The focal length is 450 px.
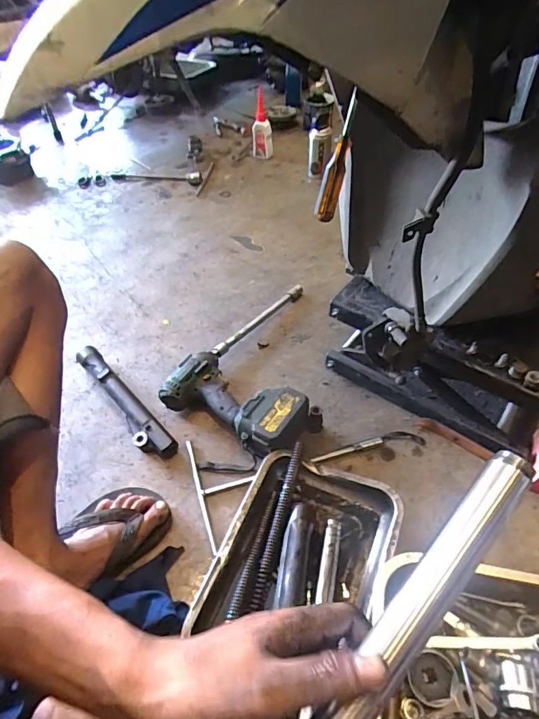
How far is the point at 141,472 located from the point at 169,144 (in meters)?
1.170

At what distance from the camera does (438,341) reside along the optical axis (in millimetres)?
672

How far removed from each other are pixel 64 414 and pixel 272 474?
16.33 inches

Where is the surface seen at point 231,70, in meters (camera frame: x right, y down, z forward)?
(-0.134, -1.005, 1.590)

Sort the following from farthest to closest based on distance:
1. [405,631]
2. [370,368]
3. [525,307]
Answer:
[370,368] > [525,307] > [405,631]

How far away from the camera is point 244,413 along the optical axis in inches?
28.62

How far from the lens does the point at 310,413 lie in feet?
2.485

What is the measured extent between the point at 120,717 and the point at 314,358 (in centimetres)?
71.0

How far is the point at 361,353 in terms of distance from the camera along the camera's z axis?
851 millimetres

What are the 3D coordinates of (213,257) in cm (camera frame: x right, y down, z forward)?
(-13.9, -25.2, 111.8)

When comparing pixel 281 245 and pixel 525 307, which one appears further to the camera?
pixel 281 245

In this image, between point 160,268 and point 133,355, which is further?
point 160,268

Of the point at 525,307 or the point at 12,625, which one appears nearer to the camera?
the point at 12,625

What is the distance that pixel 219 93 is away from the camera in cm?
172.5

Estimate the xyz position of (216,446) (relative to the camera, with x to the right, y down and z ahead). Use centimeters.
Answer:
(-9.1, 14.9, 76.8)

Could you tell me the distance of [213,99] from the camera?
1.792 metres

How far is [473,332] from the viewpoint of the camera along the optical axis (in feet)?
2.155

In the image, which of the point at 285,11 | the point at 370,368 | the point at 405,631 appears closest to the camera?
the point at 405,631

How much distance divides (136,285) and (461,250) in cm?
73.8

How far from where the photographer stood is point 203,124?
1.461 meters

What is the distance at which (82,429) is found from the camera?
808 mm

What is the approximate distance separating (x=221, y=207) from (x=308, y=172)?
0.847 feet

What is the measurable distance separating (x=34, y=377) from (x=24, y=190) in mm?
1192
